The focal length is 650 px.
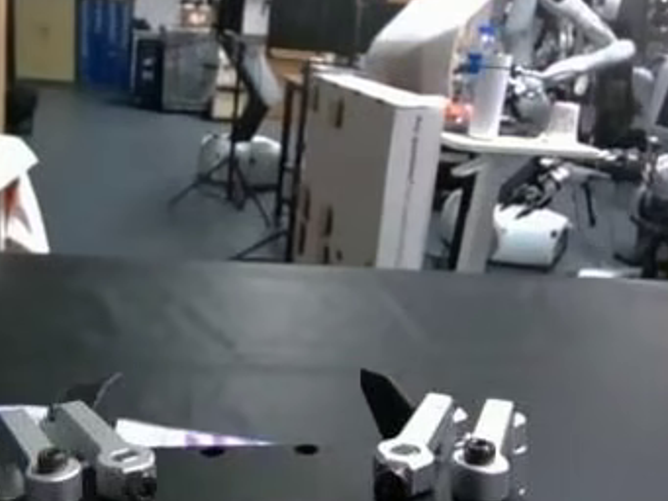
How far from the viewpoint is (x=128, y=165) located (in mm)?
4044

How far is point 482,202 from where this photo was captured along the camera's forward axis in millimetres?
1700

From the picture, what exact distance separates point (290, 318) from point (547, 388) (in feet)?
0.678

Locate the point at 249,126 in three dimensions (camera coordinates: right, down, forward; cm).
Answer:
(-52.4, -76.2, 390.4)

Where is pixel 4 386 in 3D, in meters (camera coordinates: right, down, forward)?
(-0.222, 0.093, 0.405)

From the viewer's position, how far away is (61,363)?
0.444m

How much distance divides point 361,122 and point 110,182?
2494 mm

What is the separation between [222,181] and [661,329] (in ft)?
11.024

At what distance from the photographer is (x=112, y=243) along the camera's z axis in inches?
109.45

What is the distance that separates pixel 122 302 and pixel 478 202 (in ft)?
4.225

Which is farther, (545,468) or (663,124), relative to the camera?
(663,124)

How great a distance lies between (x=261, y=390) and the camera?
45.6cm

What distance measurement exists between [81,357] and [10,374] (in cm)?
5.2

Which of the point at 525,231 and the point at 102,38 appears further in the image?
the point at 102,38

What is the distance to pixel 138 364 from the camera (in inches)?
18.05

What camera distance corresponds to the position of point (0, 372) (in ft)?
1.372

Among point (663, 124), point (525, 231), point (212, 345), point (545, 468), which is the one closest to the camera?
point (545, 468)

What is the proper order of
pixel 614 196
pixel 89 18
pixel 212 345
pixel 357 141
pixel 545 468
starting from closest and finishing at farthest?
pixel 545 468 → pixel 212 345 → pixel 357 141 → pixel 614 196 → pixel 89 18

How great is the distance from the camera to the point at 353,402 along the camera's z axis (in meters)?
0.460

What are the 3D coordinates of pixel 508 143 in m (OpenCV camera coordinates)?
(0.381, -0.240, 1.523)

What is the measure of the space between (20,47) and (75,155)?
3.900 m

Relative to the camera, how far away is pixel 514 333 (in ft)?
1.986

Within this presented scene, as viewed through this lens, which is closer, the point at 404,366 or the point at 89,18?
the point at 404,366
